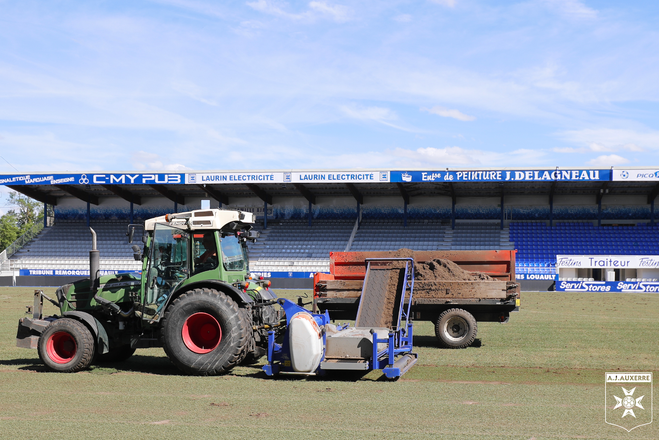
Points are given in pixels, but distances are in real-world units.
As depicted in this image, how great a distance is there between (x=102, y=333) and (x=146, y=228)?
1.64 m

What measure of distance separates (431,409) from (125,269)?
3053 cm

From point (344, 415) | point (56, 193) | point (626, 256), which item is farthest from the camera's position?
point (56, 193)

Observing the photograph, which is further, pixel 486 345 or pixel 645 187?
pixel 645 187

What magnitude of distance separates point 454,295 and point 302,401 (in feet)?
17.3

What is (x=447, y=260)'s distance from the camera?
38.3 feet

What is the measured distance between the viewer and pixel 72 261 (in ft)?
112

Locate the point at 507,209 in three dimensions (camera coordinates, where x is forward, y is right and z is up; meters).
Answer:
(34.33, 10.82, 0.66)

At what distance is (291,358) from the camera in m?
7.68

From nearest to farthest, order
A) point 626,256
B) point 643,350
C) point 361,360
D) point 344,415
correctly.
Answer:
point 344,415 → point 361,360 → point 643,350 → point 626,256

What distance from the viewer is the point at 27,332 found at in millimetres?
8457

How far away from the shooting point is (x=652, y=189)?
32221 millimetres

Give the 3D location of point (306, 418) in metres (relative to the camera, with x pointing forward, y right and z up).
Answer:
(5.76, -0.24, -2.02)

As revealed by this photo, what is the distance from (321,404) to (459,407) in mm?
1514

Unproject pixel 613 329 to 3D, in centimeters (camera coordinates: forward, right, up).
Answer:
(1334, 668, -257)

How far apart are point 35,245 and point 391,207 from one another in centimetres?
2298

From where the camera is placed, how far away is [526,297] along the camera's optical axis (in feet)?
79.0

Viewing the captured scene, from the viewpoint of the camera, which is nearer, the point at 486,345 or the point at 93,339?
the point at 93,339

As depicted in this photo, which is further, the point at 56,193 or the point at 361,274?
the point at 56,193

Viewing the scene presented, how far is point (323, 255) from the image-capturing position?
32.9m

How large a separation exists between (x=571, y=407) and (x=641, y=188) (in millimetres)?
30611

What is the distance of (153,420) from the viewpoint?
18.6 feet

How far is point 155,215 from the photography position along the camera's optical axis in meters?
37.0
